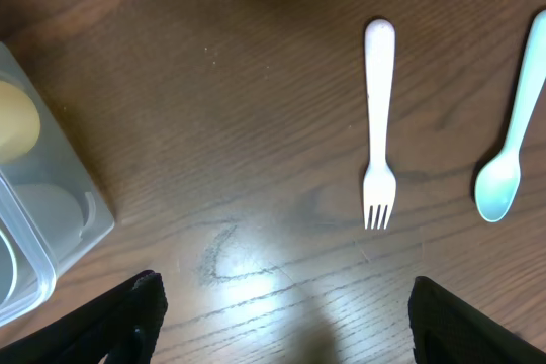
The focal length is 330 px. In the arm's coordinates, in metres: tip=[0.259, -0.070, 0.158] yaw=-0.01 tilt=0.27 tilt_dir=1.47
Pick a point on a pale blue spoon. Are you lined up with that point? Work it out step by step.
Pale blue spoon: pixel (513, 131)
Spot straight below the gripper: (277, 190)
Error right in the picture ≈ 0.178 m
Error up in the picture ≈ 0.048 m
Picture right, in the arm's axes = (cos(yaw), sin(yaw)) = (cos(-0.01), sin(-0.01)) = (1.000, -0.010)
Picture up, in the arm's axes = (-sin(yaw), cos(yaw)) = (0.010, 1.000)
Move = error right * picture right + error up * picture up = 0.178 * (1.000, -0.010) + 0.048 * (0.010, 1.000) = (0.178, 0.046) m
Target = tip + move = (0.259, -0.070) + (0.178, 0.046) = (0.437, -0.024) m
Length of the move = sqrt(0.178^2 + 0.046^2) = 0.184 m
Lined up (within 0.02 m)? 0.184 >= 0.02, so no
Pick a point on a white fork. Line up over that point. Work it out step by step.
White fork: pixel (378, 120)
Spot straight below the gripper: (277, 190)
Error right in the picture ≈ 0.076 m
Error up in the picture ≈ 0.056 m
Picture right, in the arm's axes = (cos(yaw), sin(yaw)) = (cos(-0.01), sin(-0.01)) = (1.000, -0.010)
Picture up, in the arm's axes = (-sin(yaw), cos(yaw)) = (0.010, 1.000)
Move = error right * picture right + error up * picture up = 0.076 * (1.000, -0.010) + 0.056 * (0.010, 1.000) = (0.077, 0.055) m
Target = tip + move = (0.259, -0.070) + (0.077, 0.055) = (0.336, -0.015) m
Length of the move = sqrt(0.077^2 + 0.055^2) = 0.095 m
Already lined up (within 0.02 m)? 0.095 >= 0.02, so no
